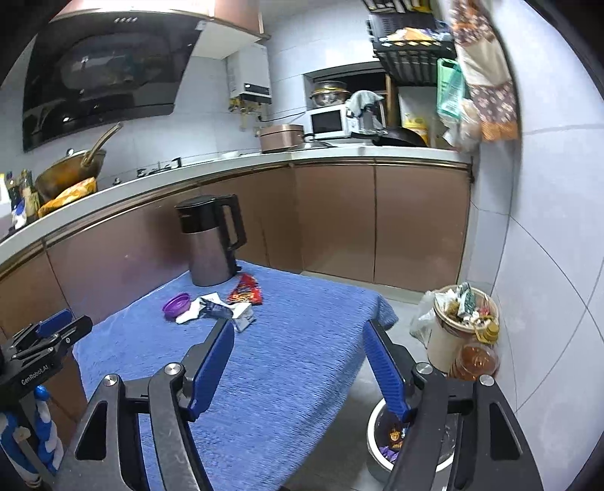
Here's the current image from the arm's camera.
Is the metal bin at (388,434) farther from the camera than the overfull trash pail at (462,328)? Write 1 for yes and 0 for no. 0
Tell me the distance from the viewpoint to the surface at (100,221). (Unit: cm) ~45.0 cm.
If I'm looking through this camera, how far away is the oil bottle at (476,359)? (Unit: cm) ~51.6 cm.
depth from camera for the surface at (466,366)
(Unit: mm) ~512 mm.
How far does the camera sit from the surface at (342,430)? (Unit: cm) ~60.7 cm.
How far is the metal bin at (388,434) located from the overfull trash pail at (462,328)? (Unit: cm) ~39.4 cm.
